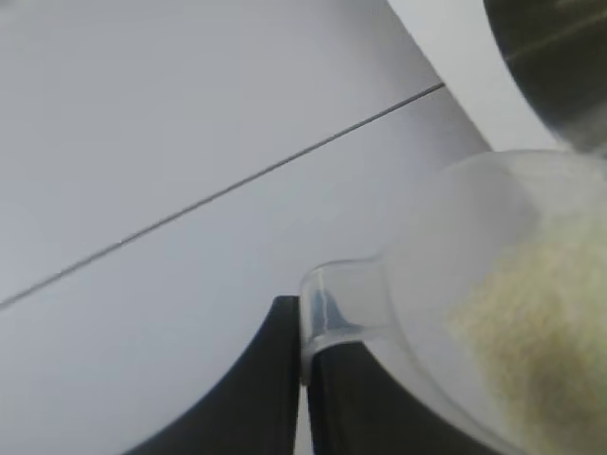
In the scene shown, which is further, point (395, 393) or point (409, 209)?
point (409, 209)

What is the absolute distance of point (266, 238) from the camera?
0.529m

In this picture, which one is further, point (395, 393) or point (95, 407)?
point (95, 407)

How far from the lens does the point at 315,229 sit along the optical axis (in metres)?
0.530

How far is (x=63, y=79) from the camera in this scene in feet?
1.926

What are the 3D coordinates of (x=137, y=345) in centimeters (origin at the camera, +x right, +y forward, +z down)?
(-17.7, 50.7, 13.5)

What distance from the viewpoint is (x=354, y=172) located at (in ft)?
1.796

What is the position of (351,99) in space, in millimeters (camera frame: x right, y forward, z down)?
(49, 571, -135)

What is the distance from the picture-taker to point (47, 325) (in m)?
0.514

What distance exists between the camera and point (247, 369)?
85 mm

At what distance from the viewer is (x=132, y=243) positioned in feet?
1.746

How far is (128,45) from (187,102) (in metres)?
0.110

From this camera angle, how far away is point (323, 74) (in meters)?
0.581

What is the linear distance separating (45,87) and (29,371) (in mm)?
321

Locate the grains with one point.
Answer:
(531,333)

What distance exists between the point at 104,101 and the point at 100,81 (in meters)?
0.029

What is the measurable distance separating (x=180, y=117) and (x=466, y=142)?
0.328 metres
